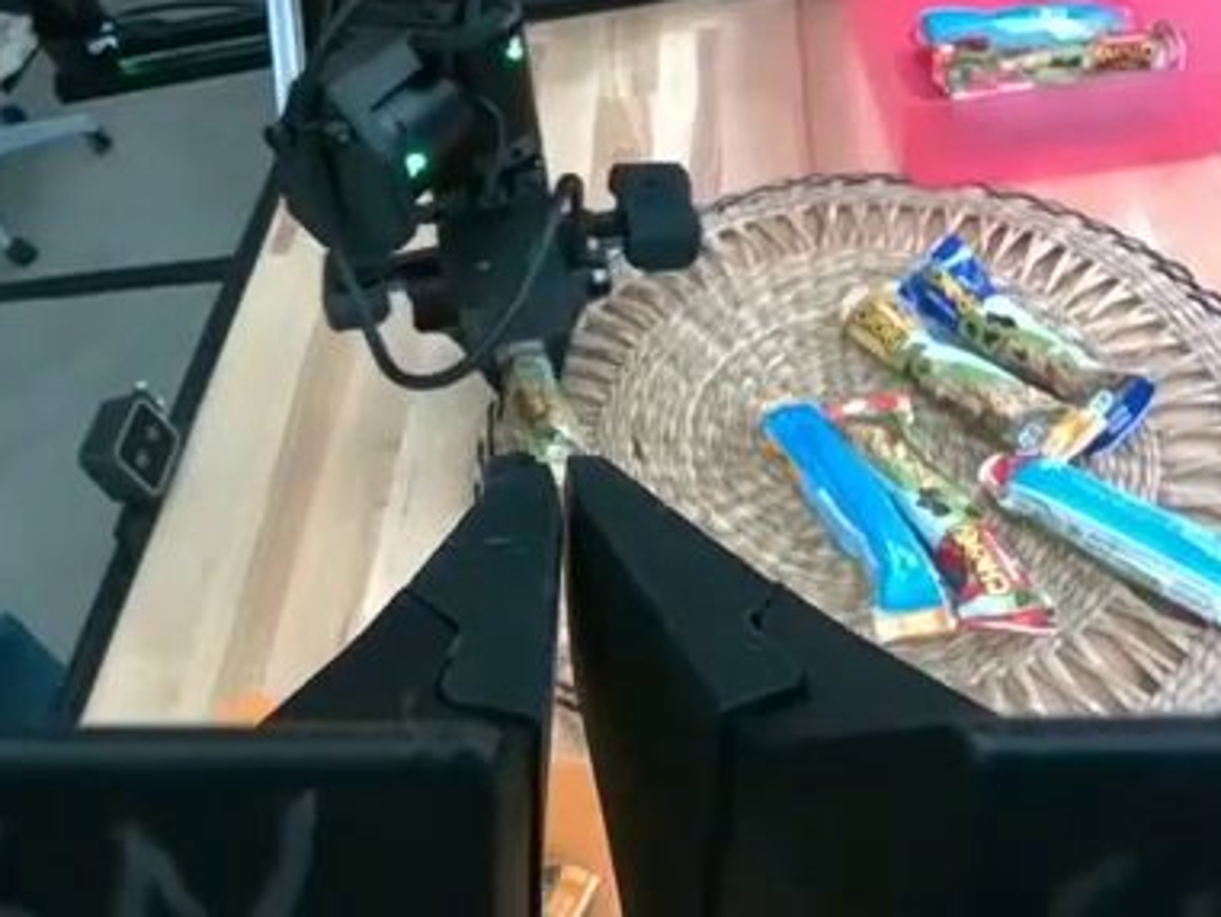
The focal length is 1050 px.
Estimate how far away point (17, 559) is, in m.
1.760
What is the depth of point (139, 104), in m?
2.712
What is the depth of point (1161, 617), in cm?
40.8
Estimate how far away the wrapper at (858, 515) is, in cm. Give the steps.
Real size ≈ 11.7 cm
Edges: (798, 404), (924, 635)
Size in the image = √((924 − 798)² + (635 − 404)²) = 263 px
Depth = focal length × real size / size in the image = 1050 × 11.7 / 263 = 46.7 cm
